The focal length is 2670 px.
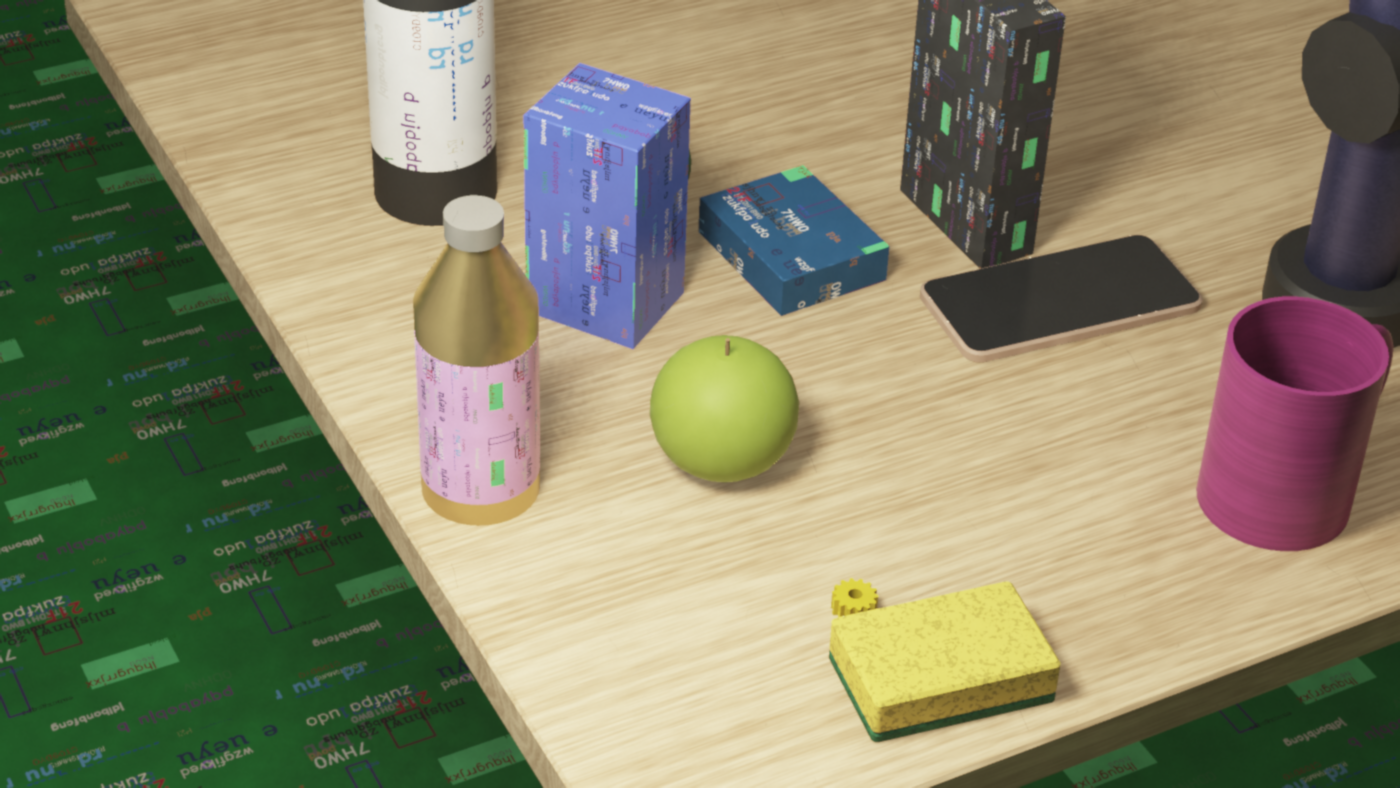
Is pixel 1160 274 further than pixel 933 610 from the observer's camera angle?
Yes

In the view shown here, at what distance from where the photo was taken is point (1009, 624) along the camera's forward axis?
1.327 meters

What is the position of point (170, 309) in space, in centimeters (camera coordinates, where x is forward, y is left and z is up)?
(275.2, 54.6, 8.7)

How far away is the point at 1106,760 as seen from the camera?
2.304 metres

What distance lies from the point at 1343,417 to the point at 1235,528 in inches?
3.69

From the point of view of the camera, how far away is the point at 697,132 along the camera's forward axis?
1.708 metres

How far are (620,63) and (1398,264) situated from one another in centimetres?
52.9

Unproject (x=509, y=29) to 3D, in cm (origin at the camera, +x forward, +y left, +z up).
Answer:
(179.7, 12.8, 24.5)

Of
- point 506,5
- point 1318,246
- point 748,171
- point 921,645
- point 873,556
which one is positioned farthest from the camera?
point 506,5

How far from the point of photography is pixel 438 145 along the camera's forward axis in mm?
1582

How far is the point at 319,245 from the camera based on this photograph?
5.251ft

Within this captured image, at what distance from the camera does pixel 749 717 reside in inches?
51.58

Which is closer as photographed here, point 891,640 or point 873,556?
point 891,640

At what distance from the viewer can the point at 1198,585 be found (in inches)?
54.89

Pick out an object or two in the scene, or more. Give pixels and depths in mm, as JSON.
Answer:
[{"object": "phone", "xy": [1059, 298], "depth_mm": 1570}, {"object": "gear", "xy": [853, 598], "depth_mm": 1372}]

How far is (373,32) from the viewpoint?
1551 mm

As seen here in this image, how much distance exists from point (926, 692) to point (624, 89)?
403mm

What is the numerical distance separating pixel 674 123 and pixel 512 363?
0.663ft
